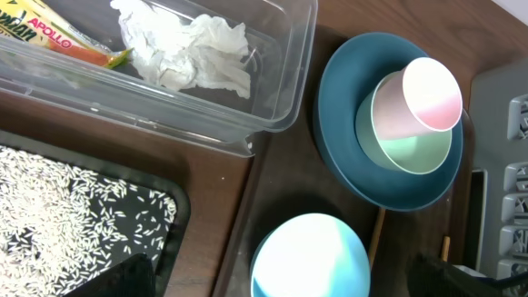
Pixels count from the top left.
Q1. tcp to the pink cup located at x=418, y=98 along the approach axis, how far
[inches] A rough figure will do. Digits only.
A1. 9

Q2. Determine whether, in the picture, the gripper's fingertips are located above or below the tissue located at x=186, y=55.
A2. below

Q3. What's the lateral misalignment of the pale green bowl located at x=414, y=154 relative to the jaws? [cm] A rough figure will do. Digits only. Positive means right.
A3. 16

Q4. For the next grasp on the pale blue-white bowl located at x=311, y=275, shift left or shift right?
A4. right

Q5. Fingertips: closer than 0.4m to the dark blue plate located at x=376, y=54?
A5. yep

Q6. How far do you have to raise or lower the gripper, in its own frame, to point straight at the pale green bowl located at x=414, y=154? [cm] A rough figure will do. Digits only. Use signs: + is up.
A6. -7

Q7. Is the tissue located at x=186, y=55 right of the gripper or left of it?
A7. left

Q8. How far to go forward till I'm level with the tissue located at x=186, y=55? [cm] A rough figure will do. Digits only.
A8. 21

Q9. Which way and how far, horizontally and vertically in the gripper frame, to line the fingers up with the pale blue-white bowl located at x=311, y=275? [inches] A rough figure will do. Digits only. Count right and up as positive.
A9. 1, -7

